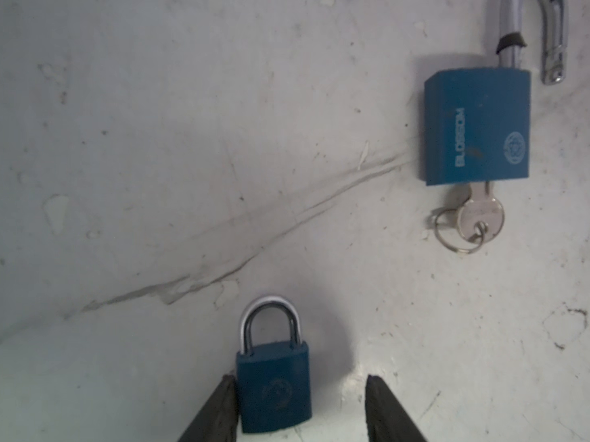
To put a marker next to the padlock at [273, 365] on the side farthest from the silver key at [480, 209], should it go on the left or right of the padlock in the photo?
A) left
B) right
A)
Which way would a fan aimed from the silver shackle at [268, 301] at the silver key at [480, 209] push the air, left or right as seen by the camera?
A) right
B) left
A)
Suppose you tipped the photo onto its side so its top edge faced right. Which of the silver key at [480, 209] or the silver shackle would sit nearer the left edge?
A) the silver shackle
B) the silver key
A)
